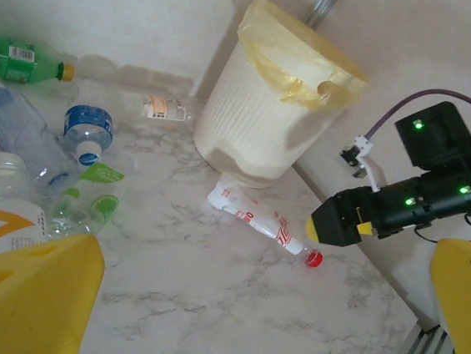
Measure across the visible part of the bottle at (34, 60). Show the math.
True size: about 5.5 cm
Edges: (31, 82), (37, 48)
Size in the image = sqrt((37 - 31)^2 + (82 - 48)^2) = 35 px
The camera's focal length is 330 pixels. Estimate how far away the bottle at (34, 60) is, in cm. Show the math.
Distance from the camera = focal length * true size / size in the image = 330 * 5.5 / 35 = 51.9 cm
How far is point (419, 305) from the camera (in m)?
0.725
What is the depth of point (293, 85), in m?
0.530
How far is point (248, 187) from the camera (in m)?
0.673
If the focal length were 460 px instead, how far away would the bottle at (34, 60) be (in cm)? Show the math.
Distance from the camera = focal length * true size / size in the image = 460 * 5.5 / 35 = 72.3 cm
